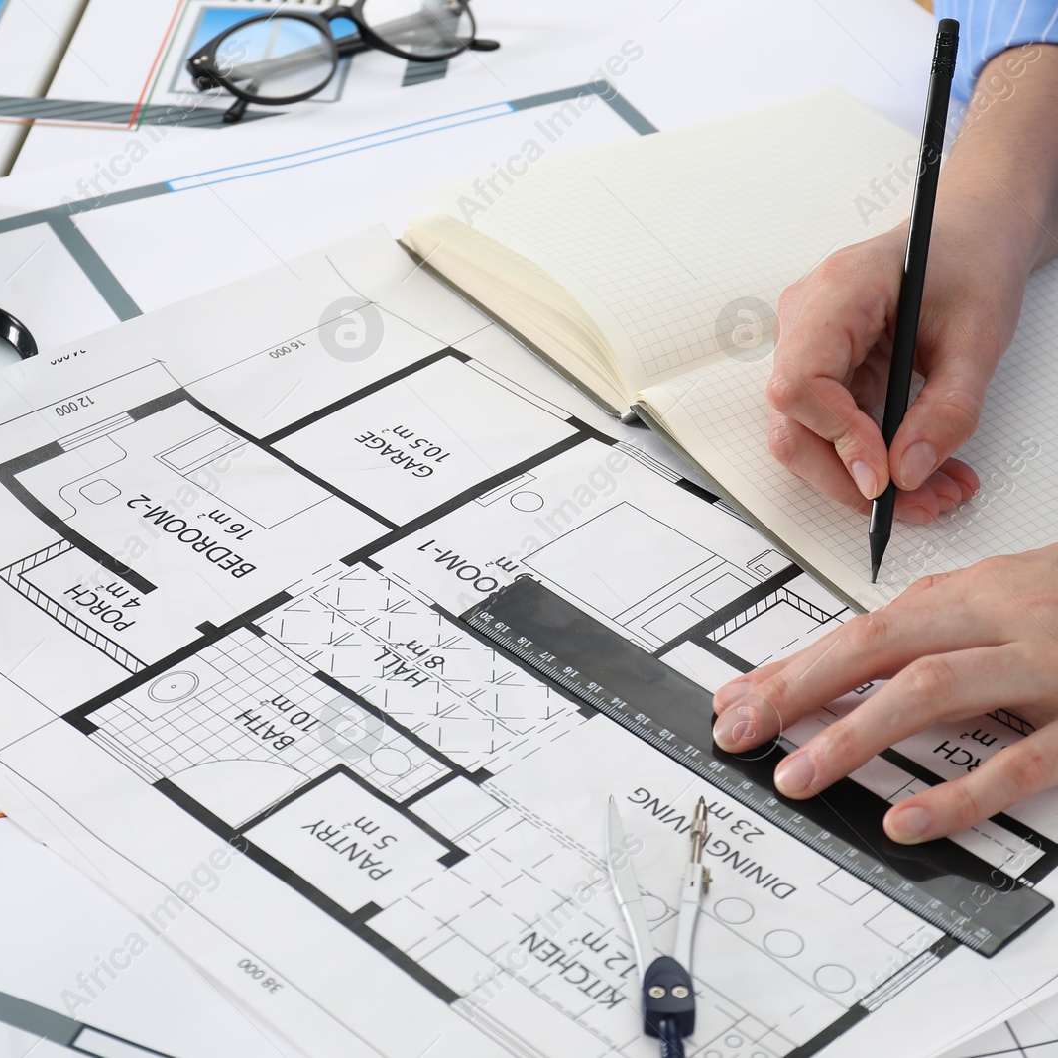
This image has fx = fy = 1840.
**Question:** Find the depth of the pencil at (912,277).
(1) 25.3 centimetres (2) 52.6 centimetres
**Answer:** (2)

